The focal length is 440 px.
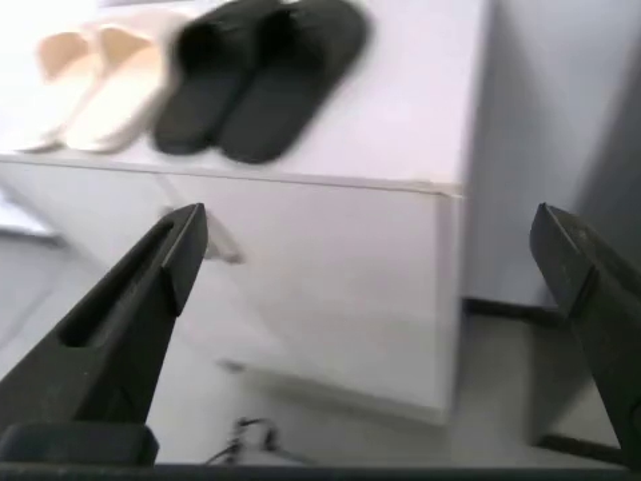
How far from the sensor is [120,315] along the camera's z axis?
3.30 inches

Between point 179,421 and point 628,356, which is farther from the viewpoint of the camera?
point 179,421

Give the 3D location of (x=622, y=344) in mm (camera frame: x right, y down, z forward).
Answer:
(59, 20, 82)

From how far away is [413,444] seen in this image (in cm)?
100.8

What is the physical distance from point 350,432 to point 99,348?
3.518 feet

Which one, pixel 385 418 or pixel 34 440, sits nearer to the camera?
pixel 34 440

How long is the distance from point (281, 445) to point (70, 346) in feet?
3.61

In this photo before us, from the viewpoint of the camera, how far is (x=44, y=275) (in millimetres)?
1391

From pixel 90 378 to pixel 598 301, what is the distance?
98mm

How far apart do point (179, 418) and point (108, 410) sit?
3.931 feet

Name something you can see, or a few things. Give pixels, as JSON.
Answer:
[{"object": "black slippers", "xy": [262, 66]}]

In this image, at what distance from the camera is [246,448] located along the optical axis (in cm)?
106.6

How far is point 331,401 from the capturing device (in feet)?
3.55

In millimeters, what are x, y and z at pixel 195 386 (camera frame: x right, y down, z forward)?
(-327, 384, 1164)

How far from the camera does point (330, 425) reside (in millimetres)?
1061

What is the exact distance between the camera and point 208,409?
1135 mm

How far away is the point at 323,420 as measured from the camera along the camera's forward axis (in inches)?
42.08
